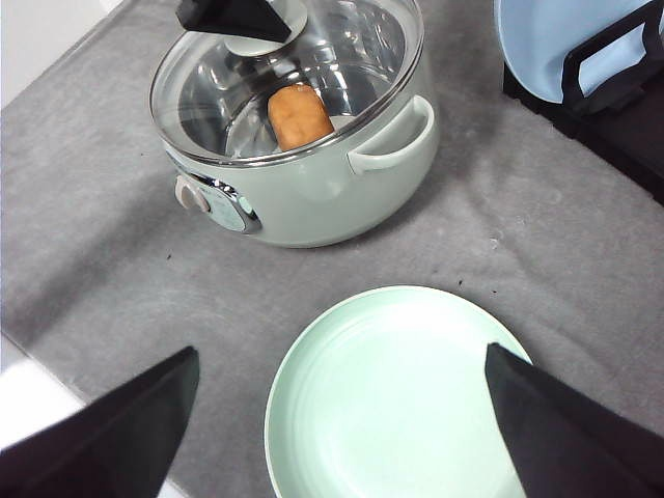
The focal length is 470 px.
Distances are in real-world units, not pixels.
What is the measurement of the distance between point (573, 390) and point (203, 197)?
13.59 inches

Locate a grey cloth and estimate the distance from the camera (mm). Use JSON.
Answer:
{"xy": [93, 206], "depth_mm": 566}

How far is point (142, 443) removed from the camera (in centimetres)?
9.5

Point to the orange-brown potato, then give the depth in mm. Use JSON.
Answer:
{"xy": [298, 114], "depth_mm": 412}

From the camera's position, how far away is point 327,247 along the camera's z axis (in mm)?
451

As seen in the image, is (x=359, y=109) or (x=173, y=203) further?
(x=173, y=203)

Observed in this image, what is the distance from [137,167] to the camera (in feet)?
1.92

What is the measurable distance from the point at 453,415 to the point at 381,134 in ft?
0.69

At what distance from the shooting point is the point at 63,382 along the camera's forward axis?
44.6 cm

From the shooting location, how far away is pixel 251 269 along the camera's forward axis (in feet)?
1.51

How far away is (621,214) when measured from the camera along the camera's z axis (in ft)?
1.29

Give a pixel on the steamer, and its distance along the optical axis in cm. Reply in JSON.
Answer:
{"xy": [332, 197], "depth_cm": 36.9}

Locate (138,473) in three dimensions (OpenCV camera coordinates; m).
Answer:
(-0.040, 0.045, 0.094)

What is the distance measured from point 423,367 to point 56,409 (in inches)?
13.30

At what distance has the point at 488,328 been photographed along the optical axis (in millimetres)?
353

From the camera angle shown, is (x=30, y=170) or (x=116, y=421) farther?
(x=30, y=170)

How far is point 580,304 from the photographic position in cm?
36.4

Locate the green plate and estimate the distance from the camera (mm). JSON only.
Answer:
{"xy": [394, 383], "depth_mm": 361}

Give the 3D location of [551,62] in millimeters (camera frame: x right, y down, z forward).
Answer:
(194, -170, 434)

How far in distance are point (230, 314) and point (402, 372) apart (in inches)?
6.73

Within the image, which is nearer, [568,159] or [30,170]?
[568,159]
